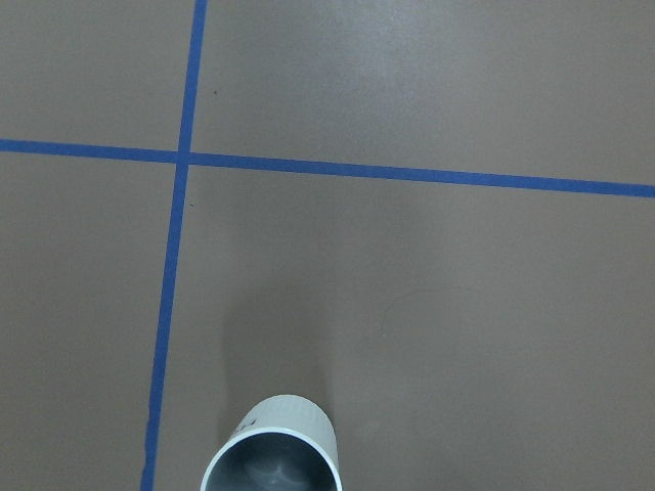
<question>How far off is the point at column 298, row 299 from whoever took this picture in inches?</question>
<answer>15.1</answer>
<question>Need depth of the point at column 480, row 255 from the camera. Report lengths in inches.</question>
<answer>15.2</answer>
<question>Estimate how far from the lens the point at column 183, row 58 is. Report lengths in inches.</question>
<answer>15.7</answer>
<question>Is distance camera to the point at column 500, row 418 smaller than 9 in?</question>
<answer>No.</answer>
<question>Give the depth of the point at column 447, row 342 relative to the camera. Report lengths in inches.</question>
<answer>14.9</answer>
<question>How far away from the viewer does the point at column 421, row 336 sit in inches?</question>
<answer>15.0</answer>
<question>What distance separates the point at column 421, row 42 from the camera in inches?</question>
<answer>15.7</answer>
